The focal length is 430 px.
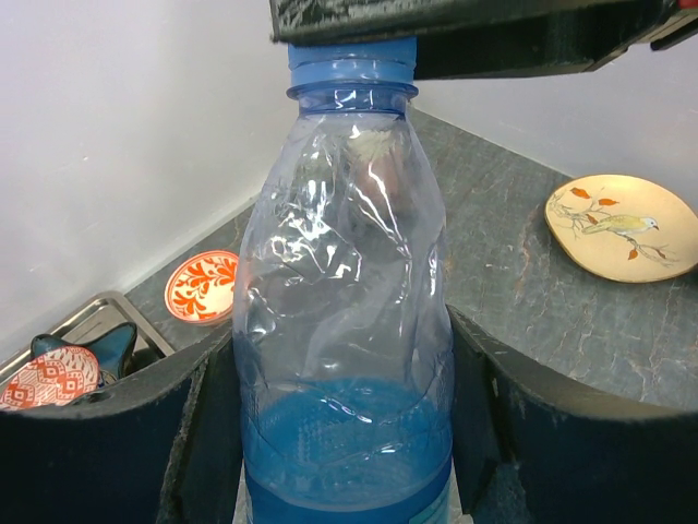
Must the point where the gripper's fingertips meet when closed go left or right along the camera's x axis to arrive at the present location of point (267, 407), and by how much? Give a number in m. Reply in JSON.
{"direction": "left", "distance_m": 0.019}

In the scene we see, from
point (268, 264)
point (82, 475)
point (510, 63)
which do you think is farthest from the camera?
point (510, 63)

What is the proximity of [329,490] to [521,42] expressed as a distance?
0.433 ft

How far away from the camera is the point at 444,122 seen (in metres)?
0.821

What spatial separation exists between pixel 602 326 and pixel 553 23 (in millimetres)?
502

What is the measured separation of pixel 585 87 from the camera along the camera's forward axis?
2.095 ft

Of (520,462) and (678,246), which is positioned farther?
(678,246)

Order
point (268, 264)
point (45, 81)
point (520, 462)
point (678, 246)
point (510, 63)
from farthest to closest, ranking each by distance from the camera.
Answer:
1. point (678, 246)
2. point (45, 81)
3. point (510, 63)
4. point (268, 264)
5. point (520, 462)

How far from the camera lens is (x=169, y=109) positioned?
59.2 centimetres

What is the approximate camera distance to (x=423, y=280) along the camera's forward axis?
99 millimetres

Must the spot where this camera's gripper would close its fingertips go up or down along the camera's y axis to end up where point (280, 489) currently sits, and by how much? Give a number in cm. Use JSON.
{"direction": "down", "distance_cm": 3.5}

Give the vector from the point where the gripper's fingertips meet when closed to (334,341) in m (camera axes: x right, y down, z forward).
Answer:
(-0.003, -0.001, -0.054)

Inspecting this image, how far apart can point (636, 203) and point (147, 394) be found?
28.36 inches

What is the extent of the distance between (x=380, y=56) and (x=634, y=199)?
2.214ft

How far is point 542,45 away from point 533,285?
500 millimetres

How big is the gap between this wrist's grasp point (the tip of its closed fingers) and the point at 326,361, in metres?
0.054

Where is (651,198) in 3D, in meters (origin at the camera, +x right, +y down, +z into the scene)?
(0.435, -0.096, 0.620)

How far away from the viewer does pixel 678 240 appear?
1.886 feet

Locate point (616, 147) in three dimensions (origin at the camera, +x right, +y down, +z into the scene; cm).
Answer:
(40.8, -18.0, 66.0)

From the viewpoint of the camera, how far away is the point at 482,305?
569mm

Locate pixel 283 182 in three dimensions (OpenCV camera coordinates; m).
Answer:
(-0.017, -0.019, 0.101)

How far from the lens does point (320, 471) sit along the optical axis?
9.7 cm

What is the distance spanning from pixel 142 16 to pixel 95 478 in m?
0.607

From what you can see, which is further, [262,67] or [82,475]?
[262,67]

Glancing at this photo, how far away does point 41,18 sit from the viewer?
45.1 cm

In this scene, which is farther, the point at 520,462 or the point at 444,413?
the point at 444,413

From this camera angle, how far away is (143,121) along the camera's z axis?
576 mm
